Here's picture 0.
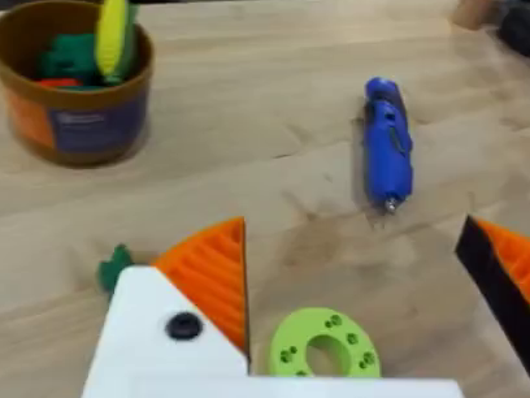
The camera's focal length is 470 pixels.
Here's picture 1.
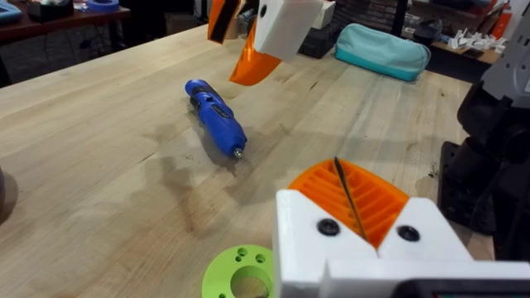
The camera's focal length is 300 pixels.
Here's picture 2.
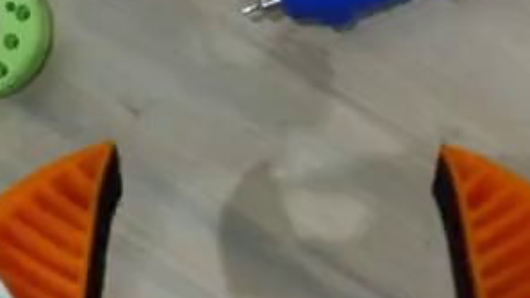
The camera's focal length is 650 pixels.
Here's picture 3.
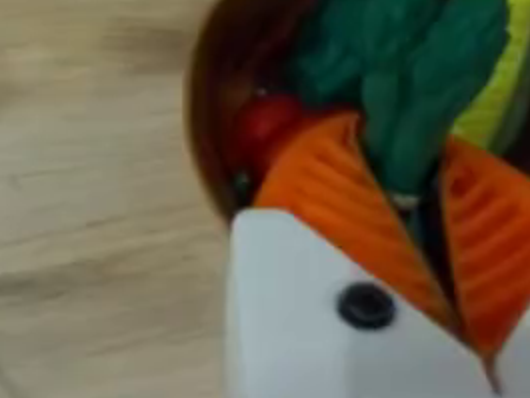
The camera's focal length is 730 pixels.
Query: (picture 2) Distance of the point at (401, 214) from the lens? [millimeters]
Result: 410mm
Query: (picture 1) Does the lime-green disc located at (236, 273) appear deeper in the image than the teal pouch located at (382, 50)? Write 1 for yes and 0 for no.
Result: 0
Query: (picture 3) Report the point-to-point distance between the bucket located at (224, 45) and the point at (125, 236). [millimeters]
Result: 118mm
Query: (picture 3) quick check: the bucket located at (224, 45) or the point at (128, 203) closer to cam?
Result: the bucket located at (224, 45)
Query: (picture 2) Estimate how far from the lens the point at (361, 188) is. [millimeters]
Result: 412mm
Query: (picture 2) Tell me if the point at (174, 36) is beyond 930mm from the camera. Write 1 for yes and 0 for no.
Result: 0
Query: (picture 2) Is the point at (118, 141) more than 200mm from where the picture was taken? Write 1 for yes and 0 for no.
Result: 1
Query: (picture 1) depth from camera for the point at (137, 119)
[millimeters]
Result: 499mm
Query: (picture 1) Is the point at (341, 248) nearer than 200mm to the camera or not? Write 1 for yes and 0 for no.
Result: 1
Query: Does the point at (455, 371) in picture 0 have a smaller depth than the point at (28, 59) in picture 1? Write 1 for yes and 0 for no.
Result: 1
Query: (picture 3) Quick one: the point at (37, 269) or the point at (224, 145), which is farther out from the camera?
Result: the point at (37, 269)
